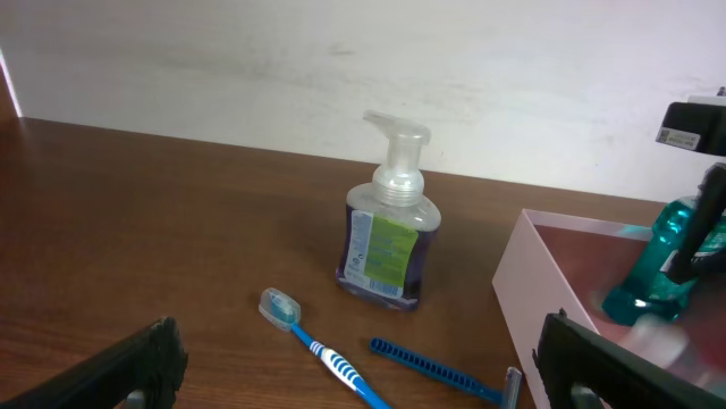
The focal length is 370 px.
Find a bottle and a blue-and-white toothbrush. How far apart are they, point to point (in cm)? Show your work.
Bottle: pixel (394, 217), depth ≈ 29.1 cm
Blue-and-white toothbrush: pixel (278, 306), depth ≈ 30.1 cm
Offset across the image ≈ 11.9 cm
Depth offset = 30.1 - 29.1 = 1.0 cm
Distance = √(offset across the image² + depth offset²) = √(11.9² + 1.0²) = 11.9 cm
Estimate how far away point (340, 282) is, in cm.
35.2
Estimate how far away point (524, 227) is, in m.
0.33
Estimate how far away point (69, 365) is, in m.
0.25
